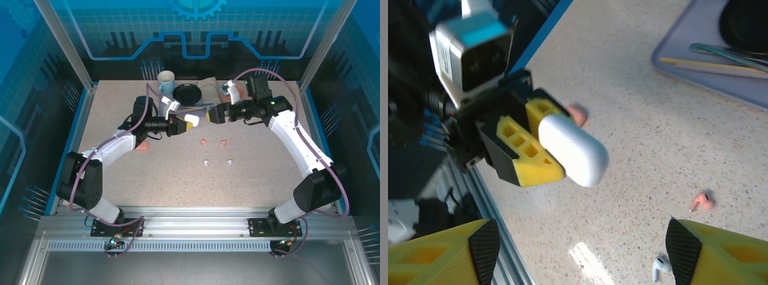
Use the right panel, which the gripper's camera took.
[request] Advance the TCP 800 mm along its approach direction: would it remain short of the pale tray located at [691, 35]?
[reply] No.
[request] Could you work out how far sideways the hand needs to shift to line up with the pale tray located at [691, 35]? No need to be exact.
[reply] To be in line with the pale tray located at [691, 35], the fingertips should slide 19 cm to the right.
